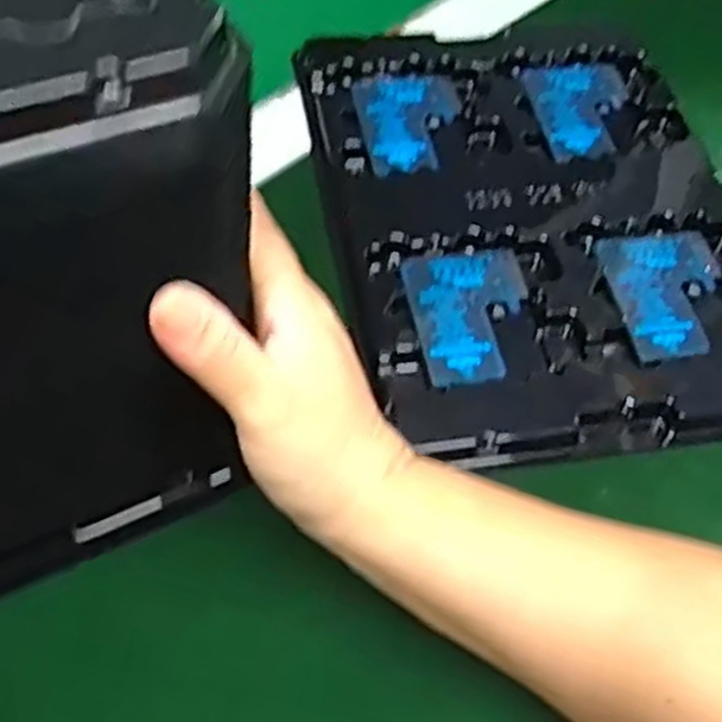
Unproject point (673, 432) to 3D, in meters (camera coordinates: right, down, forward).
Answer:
(0.141, 0.033, 0.403)

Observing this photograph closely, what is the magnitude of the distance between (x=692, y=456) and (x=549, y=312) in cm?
9.5

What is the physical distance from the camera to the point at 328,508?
296mm

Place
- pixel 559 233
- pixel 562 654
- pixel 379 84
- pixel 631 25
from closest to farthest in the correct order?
pixel 562 654
pixel 559 233
pixel 379 84
pixel 631 25

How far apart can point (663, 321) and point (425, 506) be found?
197mm

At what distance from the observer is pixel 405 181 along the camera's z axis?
1.575 ft

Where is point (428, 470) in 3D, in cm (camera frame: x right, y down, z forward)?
(2.3, 3.8, 30.8)

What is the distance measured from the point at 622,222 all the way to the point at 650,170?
0.143 feet

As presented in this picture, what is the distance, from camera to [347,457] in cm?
29.4

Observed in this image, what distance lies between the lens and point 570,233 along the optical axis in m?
0.462

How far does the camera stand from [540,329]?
0.432 meters

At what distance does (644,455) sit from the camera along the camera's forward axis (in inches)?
15.60

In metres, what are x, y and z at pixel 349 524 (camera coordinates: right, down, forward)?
(-0.004, 0.055, 0.299)

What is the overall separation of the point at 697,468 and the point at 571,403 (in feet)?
0.201

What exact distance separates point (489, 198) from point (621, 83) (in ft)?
0.438

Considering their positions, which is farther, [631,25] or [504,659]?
[631,25]

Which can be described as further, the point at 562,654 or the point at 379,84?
the point at 379,84

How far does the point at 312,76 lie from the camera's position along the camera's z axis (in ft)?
1.719

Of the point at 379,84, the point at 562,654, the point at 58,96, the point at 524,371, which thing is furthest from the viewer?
the point at 379,84

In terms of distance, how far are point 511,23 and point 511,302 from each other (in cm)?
23.5

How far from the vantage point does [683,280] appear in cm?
45.2

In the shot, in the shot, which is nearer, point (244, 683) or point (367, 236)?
point (244, 683)

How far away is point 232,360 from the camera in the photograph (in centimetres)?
27.2
